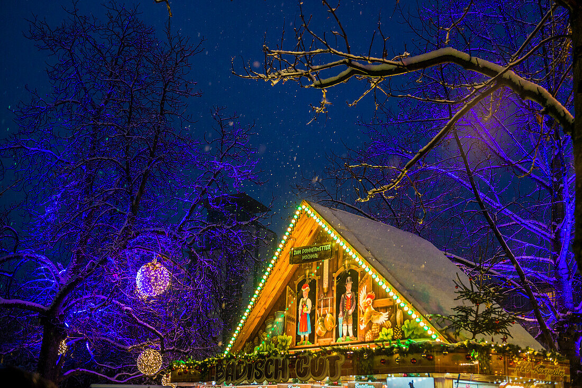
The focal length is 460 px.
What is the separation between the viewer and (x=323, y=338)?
34.6 ft

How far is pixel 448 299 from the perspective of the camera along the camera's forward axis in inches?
383

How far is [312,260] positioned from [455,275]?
4.09 meters

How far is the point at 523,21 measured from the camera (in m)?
12.9

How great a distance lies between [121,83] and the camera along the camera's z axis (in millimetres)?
16562

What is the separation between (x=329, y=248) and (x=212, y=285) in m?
6.50

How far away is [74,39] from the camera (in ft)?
53.4

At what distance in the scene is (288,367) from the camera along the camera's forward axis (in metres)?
9.96

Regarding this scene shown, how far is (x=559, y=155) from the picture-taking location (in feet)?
49.0

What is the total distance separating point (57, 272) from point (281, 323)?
813 cm

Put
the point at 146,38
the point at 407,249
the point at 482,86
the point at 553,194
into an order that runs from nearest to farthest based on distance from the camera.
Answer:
the point at 482,86 → the point at 407,249 → the point at 553,194 → the point at 146,38

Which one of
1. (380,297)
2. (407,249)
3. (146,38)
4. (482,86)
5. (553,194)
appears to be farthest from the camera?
(146,38)

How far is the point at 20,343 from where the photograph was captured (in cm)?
1702

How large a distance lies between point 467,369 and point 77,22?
653 inches

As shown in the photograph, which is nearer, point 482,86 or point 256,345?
point 482,86

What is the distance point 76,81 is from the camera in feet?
54.1

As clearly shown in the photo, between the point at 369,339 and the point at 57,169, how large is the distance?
455 inches

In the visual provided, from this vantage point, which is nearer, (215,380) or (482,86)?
(482,86)

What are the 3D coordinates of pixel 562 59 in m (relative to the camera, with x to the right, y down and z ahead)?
(4.22, -2.08, 7.08)

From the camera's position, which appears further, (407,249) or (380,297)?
(407,249)

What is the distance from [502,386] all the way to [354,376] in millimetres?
2665

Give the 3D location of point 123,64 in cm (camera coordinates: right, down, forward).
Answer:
(-625, -483, 1702)

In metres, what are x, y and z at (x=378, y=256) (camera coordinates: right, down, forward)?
(1.92, 1.36, 9.98)
